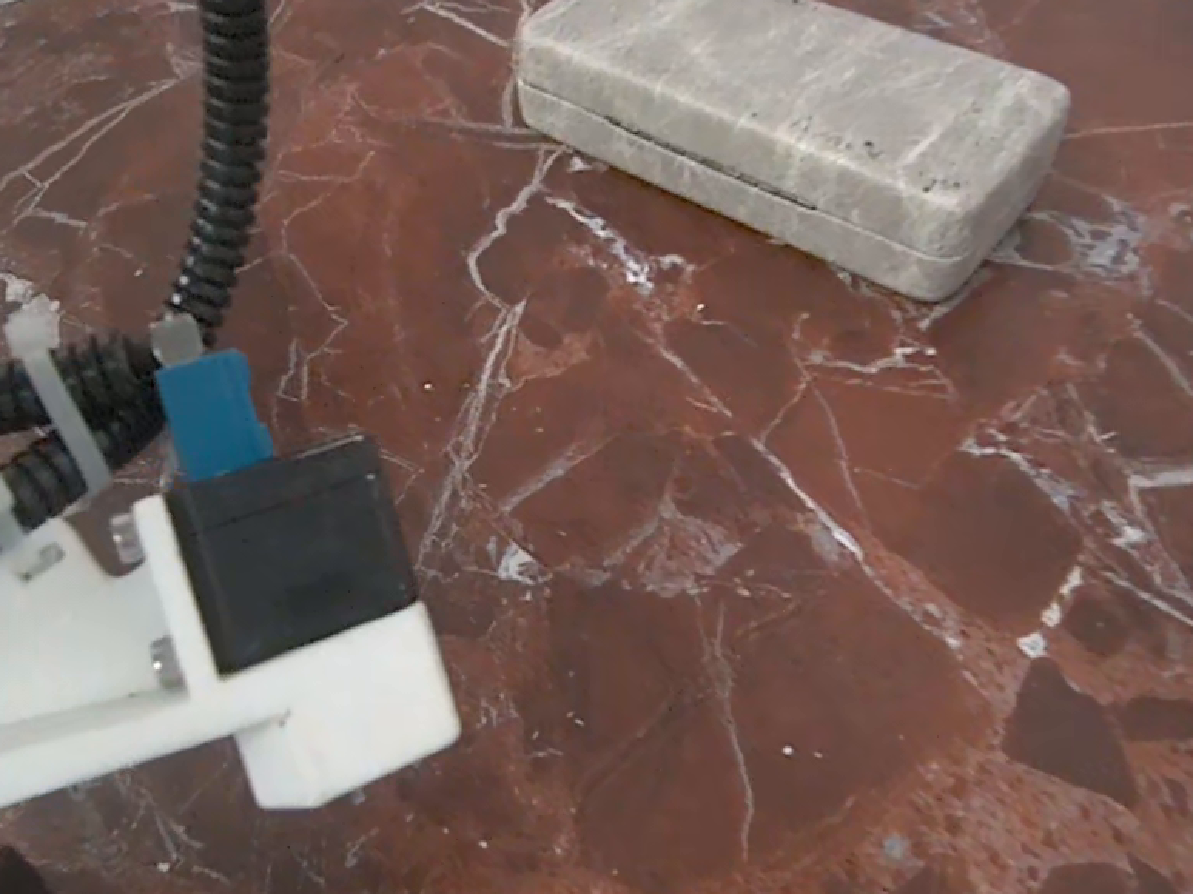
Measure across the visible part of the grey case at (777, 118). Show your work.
True size ~ 7.4 cm
Edges: (741, 222), (818, 2)
Apparent size = sqrt((818 - 741)**2 + (222 - 2)**2) = 233 px
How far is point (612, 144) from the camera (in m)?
0.346
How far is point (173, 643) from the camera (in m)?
0.139
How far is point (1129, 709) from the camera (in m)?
0.226
